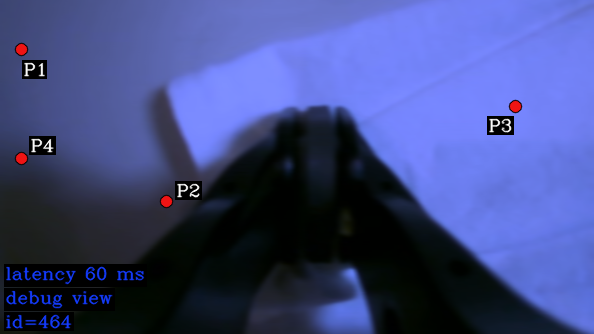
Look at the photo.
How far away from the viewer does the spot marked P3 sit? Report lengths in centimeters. approx. 12.8 cm
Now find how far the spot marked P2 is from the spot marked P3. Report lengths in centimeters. approx. 13.4 cm
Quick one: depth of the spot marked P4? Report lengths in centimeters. approx. 15.5 cm
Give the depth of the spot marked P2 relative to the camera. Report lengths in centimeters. approx. 14.3 cm
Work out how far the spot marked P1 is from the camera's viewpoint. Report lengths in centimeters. approx. 14.0 cm
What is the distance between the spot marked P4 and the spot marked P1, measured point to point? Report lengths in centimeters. approx. 4.5 cm
